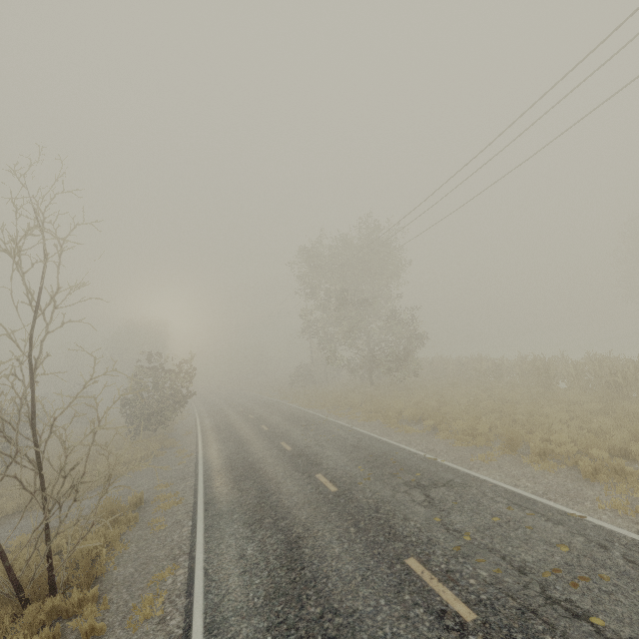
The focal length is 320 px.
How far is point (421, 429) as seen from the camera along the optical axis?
14.3m

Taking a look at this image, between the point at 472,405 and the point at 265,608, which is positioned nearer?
the point at 265,608

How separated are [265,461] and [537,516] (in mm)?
9183

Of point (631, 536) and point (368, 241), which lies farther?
point (368, 241)

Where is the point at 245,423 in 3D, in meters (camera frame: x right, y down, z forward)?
(-4.93, 6.91, 21.16)

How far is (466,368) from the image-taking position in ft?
84.0

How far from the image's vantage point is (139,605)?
6191 mm

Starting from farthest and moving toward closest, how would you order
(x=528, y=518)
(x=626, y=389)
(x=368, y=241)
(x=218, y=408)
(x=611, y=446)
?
(x=218, y=408), (x=368, y=241), (x=626, y=389), (x=611, y=446), (x=528, y=518)

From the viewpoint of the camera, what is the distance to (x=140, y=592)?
21.5 ft

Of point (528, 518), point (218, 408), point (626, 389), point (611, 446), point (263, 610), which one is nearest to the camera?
point (263, 610)

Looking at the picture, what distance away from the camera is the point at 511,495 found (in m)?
7.48

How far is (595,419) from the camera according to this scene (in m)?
11.3

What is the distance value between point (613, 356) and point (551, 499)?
16.3 m

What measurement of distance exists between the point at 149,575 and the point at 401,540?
221 inches

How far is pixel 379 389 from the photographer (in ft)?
86.2

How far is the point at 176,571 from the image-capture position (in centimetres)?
702

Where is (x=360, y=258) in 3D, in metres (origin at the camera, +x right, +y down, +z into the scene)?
(3.30, -4.89, 25.45)

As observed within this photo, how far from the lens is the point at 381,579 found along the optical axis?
5414mm

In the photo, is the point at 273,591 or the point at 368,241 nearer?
the point at 273,591

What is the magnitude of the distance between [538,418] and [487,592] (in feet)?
28.6

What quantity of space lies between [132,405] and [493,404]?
71.9ft

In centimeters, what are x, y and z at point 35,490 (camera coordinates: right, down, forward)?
(-603, 364, 679)
